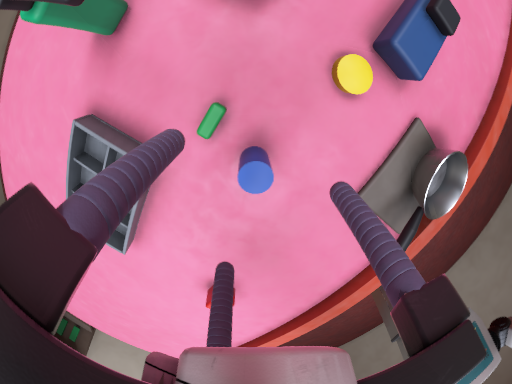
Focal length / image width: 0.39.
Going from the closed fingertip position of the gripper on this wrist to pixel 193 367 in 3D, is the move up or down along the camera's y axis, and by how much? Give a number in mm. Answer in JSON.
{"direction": "down", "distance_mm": 26}

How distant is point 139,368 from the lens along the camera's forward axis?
154.9 cm

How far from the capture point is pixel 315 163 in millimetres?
245

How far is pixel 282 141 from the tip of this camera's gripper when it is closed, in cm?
11.9

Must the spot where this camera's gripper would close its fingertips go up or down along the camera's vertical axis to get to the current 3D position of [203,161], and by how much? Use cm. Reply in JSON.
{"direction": "up", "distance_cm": 4.7}

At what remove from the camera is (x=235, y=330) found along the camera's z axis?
0.491 m

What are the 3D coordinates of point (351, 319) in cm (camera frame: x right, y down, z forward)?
(141.5, 189.0, 227.5)

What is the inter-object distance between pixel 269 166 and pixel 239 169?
29 millimetres

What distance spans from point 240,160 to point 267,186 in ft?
0.142

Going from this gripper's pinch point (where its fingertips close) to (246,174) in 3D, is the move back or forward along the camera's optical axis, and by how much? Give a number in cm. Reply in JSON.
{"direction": "forward", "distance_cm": 5.2}

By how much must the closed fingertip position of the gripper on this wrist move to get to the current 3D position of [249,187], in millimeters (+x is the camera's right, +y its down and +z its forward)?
(0, -14, 59)

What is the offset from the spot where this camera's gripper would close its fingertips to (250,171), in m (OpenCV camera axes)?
(0.001, -0.029, 0.050)

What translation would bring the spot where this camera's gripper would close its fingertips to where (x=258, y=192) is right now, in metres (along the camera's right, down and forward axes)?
(0.009, -0.009, 0.062)

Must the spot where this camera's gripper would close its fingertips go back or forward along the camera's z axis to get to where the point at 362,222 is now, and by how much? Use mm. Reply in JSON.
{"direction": "back", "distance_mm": 49}

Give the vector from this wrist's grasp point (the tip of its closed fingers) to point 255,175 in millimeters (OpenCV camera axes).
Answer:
(6, -26, 53)

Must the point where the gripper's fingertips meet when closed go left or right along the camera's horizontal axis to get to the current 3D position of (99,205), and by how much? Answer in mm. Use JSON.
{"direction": "left", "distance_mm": 34}

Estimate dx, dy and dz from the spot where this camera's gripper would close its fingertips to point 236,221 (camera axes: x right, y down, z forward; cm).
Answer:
(-2.2, 3.3, 14.4)

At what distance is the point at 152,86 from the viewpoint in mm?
187

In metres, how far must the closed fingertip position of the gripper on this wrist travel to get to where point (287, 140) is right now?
0.122

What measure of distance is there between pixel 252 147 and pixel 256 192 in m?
0.058
